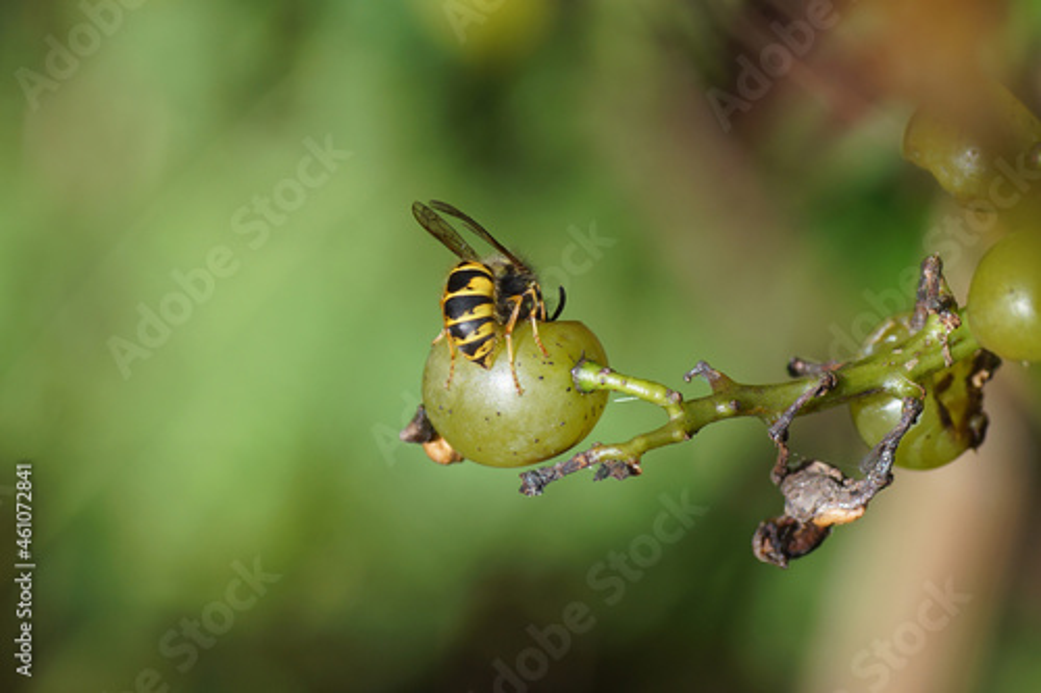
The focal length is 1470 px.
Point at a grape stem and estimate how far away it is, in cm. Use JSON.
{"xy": [775, 398], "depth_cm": 13.2}
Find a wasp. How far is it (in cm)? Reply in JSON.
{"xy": [484, 292], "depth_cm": 14.3}
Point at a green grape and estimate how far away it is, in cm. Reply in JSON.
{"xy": [504, 408], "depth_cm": 13.3}
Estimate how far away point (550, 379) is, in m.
0.133
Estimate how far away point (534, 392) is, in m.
0.133
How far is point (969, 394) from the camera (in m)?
0.143
